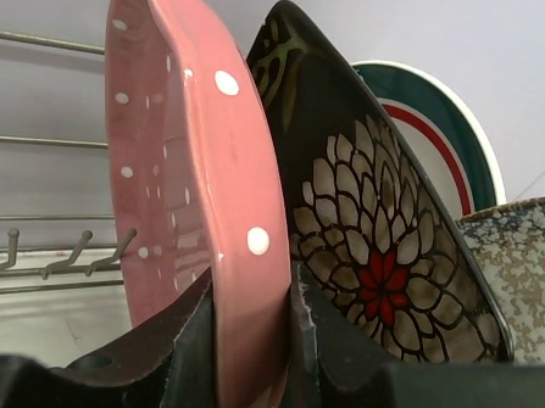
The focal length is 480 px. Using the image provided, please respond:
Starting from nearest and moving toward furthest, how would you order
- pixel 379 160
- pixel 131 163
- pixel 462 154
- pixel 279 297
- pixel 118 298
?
pixel 279 297 → pixel 379 160 → pixel 462 154 → pixel 131 163 → pixel 118 298

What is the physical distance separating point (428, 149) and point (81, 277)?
0.235 metres

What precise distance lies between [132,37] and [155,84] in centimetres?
2.2

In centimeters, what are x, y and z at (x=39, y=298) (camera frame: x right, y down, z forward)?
(-14.8, 6.1, 30.1)

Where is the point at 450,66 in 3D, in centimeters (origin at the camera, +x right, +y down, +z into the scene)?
(13.6, -10.5, 36.6)

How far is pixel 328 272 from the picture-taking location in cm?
20.9

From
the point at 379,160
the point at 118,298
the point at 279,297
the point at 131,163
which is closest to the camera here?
the point at 279,297

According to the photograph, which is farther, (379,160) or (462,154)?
(462,154)

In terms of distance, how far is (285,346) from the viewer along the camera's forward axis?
12.6 centimetres

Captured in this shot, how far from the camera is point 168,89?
0.683ft

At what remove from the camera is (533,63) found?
0.397 metres

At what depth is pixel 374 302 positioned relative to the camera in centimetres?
18.1

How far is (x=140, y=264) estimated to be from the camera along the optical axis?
0.264 m

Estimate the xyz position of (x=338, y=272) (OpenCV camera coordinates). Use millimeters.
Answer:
(28, 29, 203)

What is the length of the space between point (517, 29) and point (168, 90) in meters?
0.287

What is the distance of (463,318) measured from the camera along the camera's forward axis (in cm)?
14.1

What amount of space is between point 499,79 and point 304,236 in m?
0.273

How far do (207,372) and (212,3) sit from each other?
0.712ft

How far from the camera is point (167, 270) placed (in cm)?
24.0

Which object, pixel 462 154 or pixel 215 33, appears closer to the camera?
pixel 215 33

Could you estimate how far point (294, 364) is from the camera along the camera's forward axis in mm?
105

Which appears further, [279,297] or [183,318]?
[279,297]

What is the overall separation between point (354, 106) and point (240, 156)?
86 millimetres
